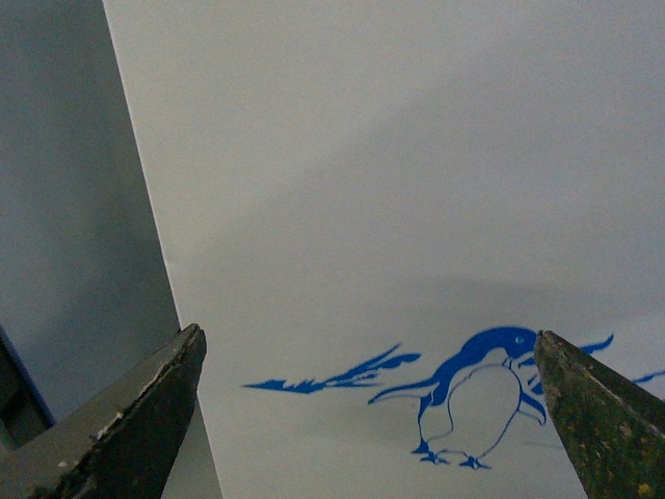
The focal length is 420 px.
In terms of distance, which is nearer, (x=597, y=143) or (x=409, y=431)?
(x=597, y=143)

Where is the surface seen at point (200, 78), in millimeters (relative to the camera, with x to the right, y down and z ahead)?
(-56, -75, 175)

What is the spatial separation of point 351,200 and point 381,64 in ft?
0.19

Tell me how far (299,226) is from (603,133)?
136mm

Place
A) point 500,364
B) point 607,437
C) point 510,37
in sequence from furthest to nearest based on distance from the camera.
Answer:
point 500,364 > point 510,37 > point 607,437

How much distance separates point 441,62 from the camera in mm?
161

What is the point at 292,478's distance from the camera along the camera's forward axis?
0.31 m

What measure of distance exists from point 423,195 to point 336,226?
0.142ft

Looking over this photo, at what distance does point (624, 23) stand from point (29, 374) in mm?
551

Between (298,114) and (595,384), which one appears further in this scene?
(298,114)

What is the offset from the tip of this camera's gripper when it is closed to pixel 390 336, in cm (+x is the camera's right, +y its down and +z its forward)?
(2.3, 2.3, 12.6)

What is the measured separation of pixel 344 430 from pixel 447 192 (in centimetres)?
17.4

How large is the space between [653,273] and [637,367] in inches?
2.22

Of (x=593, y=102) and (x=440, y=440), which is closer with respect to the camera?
(x=593, y=102)

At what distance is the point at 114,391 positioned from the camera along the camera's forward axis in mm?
74

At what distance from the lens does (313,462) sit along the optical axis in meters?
0.30

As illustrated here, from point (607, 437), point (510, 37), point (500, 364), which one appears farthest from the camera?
point (500, 364)

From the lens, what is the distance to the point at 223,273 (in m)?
0.22

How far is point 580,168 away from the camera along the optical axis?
0.17m

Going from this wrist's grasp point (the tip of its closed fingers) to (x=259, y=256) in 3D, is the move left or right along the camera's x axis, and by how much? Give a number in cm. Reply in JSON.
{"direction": "left", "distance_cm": 4.7}

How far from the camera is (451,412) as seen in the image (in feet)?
0.82

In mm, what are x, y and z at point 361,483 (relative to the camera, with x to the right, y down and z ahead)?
(21, 166, 300)

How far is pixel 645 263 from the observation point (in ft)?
0.62

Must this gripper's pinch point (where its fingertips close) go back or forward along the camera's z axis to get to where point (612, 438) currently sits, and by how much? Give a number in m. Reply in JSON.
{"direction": "back", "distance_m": 0.026}

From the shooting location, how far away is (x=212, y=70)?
17.3 cm

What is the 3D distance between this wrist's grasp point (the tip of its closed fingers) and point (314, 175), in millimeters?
107

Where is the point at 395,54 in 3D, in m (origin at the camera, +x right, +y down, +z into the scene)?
(0.025, -0.079, 0.162)
